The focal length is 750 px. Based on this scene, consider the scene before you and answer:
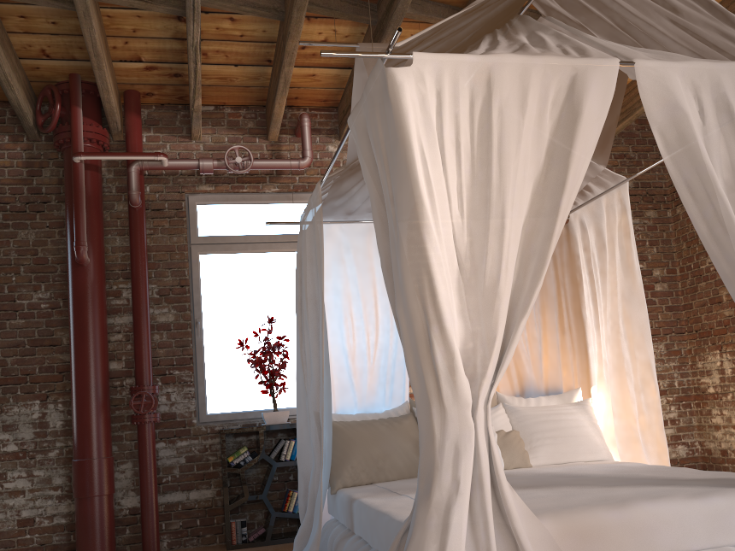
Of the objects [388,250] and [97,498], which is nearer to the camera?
[388,250]

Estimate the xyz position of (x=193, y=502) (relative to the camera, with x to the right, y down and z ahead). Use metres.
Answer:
(-1.27, 1.67, 5.48)

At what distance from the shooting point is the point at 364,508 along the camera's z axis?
3.37 meters

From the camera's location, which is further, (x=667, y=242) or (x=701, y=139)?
(x=667, y=242)

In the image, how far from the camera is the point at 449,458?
93.1 inches

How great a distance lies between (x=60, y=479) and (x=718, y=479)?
4.32m

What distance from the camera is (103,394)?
524cm

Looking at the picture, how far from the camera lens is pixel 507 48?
9.91 ft

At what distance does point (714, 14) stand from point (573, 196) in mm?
1005

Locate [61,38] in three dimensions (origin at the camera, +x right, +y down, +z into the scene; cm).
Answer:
(-197, -151, 499)

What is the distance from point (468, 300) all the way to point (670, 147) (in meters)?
0.97

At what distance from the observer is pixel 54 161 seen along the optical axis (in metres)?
5.73

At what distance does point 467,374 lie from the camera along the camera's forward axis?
2.50 m

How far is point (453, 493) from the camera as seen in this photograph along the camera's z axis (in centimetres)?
232

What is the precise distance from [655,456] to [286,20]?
339 centimetres

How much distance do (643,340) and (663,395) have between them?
8.04 feet

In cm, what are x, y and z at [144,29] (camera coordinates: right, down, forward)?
(-143, -156, 496)

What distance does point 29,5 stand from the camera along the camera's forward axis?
15.2 ft

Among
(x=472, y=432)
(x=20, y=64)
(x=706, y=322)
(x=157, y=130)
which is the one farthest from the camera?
(x=706, y=322)

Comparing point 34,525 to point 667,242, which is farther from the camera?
point 667,242

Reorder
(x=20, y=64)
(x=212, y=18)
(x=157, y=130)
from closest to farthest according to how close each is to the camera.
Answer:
(x=212, y=18)
(x=20, y=64)
(x=157, y=130)

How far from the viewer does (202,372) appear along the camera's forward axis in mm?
5739

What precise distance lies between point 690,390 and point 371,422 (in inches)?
139
